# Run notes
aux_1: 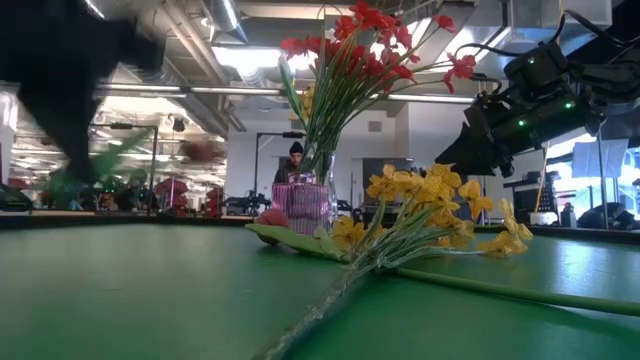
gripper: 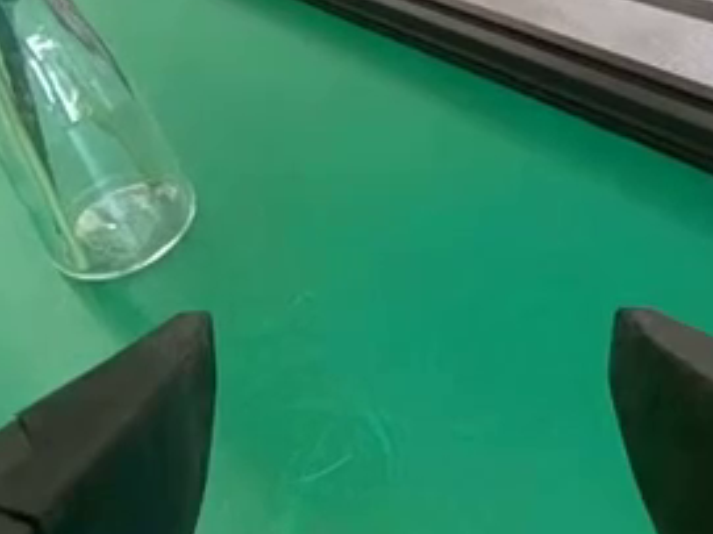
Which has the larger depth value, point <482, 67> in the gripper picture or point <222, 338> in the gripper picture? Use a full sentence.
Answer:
Between point <482, 67> in the gripper picture and point <222, 338> in the gripper picture, the more distant from the lens is point <482, 67> in the gripper picture.
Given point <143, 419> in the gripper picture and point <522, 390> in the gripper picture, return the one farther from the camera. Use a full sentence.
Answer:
Of the two, point <143, 419> in the gripper picture and point <522, 390> in the gripper picture, the farther is point <522, 390> in the gripper picture.
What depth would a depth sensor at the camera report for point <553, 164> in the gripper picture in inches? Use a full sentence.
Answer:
The camera is separated from point <553, 164> in the gripper picture by 11.8 in.
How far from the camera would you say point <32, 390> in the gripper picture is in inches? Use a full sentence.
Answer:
From the look of it, point <32, 390> in the gripper picture is 10.9 in from the camera.
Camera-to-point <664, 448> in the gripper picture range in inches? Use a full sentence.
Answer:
Along the camera's viewing axis, point <664, 448> in the gripper picture is 3.7 in out.
